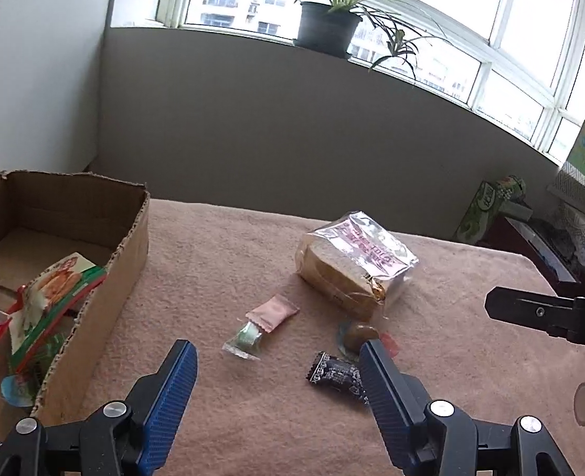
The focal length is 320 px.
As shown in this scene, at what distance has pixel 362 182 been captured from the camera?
0.855m

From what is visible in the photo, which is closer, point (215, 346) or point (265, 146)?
point (215, 346)

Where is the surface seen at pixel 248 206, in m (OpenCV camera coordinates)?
(-0.113, -0.082, 0.837)

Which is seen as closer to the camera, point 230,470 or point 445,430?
point 445,430

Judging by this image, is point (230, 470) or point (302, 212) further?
point (302, 212)

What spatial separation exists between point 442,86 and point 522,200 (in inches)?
36.19

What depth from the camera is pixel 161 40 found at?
56.4 cm

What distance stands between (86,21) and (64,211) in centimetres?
47.6

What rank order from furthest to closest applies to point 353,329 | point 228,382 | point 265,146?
point 265,146 > point 353,329 > point 228,382

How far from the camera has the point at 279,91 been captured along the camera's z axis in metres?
0.683

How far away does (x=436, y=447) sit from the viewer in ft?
0.203

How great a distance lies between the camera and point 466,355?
0.848 ft

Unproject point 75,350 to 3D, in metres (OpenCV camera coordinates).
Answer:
(-0.103, 0.052, 0.121)

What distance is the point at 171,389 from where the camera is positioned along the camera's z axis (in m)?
0.085

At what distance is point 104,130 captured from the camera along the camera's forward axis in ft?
2.123

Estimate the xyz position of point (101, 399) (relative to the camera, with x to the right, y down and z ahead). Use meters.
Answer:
(-0.111, 0.093, 0.147)

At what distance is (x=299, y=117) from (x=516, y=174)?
2.592ft

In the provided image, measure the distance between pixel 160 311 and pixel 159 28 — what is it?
2.085 ft

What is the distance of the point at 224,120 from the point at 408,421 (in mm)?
728

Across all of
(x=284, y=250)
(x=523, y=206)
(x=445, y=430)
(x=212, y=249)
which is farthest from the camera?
(x=523, y=206)

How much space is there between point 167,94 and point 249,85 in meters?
0.184

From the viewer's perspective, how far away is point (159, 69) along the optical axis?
0.599m

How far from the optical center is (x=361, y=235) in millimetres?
304
